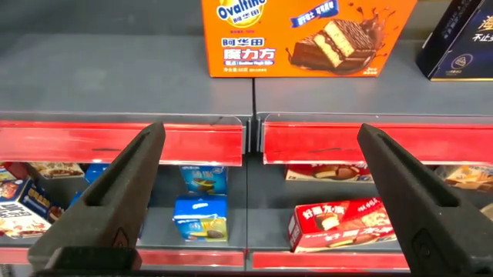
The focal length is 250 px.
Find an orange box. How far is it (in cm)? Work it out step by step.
Pixel: (308, 35)
Edge pixels: (205, 39), (397, 39)
Apparent size = 397 - 205 = 192 px
True size ≈ 17.9 cm
Distance = focal length × true size / apparent size = 250 × 17.9 / 192 = 23.3 cm
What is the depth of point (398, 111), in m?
0.234
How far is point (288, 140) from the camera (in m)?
0.234
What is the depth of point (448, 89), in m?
0.255
